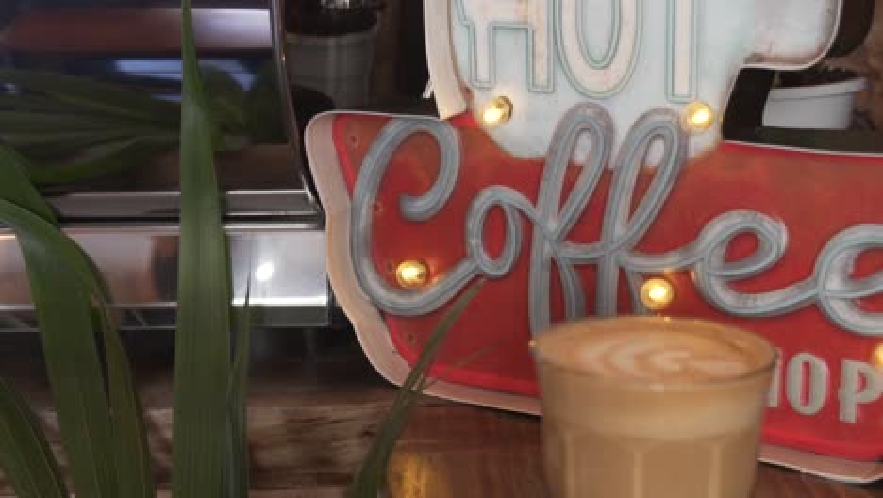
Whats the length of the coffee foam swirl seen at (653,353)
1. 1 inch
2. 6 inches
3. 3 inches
3. 3 inches
